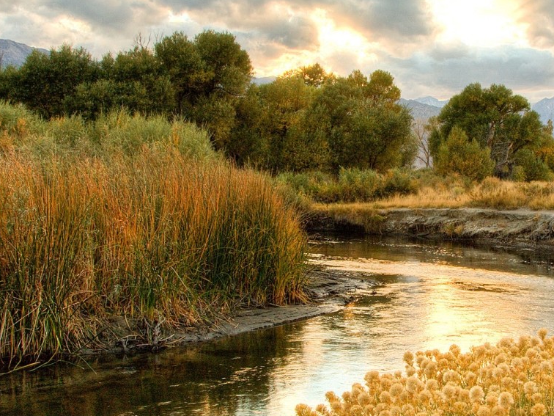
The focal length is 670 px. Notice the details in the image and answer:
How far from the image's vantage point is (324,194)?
34.6 m

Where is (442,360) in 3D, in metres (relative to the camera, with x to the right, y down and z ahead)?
(0.89, 0.81, 3.46)

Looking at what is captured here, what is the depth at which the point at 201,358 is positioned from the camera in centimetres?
847

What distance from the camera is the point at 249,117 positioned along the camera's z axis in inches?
1543

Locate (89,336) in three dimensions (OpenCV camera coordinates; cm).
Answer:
(-224, 159, 879)

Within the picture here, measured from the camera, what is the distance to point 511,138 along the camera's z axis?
53.4 metres

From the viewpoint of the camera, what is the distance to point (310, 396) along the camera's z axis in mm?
6653

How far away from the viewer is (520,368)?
9.88ft

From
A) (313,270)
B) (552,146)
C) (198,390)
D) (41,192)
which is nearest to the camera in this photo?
(198,390)

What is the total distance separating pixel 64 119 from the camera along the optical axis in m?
19.0

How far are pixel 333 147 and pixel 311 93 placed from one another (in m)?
7.53

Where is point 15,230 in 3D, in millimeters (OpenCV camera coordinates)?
(-2866, 255, 8181)

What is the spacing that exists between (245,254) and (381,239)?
1559 cm

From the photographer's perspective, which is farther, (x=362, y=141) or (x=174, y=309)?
(x=362, y=141)

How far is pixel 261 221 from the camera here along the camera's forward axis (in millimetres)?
11135

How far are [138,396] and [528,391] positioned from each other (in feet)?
16.7

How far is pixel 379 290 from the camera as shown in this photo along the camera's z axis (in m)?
13.3

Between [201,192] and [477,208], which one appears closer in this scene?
[201,192]

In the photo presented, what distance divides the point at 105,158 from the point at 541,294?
27.6 feet

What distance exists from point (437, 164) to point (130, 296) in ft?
134

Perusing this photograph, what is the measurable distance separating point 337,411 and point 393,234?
25245 mm

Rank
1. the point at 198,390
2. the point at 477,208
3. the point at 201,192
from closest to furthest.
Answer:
the point at 198,390, the point at 201,192, the point at 477,208

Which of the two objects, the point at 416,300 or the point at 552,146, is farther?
the point at 552,146
